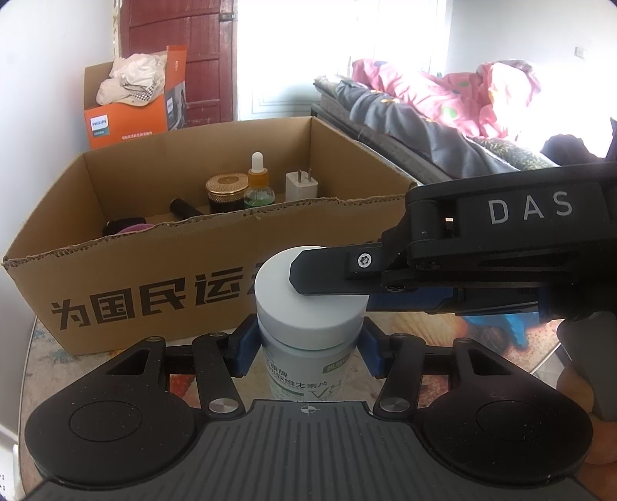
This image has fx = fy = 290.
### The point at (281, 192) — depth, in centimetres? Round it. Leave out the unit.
40

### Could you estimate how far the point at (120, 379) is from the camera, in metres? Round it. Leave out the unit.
0.06

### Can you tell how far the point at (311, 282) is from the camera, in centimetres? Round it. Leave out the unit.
10

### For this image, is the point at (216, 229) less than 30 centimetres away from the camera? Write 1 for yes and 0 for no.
1

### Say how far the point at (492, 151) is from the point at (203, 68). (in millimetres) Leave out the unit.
1824

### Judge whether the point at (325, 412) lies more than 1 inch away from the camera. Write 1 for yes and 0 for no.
1

